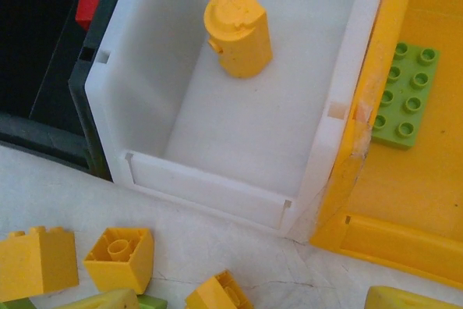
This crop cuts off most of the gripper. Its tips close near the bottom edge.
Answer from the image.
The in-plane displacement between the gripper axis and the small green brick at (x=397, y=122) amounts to 89 mm right and 27 mm up.
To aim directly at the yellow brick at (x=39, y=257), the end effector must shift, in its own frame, down.
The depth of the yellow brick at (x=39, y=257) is 189 mm.
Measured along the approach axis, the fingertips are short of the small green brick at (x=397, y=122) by 113 mm.
